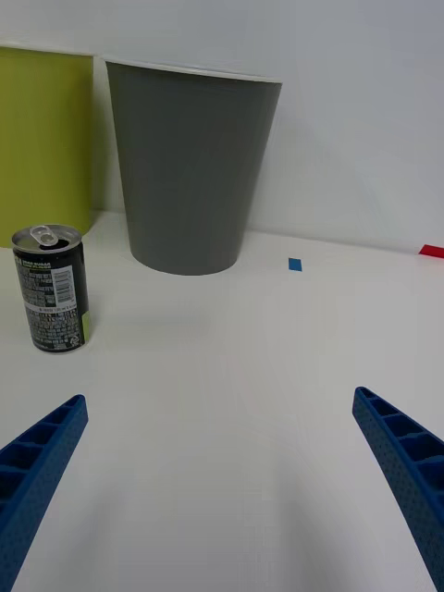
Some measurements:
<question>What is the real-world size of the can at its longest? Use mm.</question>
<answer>Roughly 110 mm</answer>
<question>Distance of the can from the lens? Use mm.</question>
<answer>Roughly 285 mm</answer>
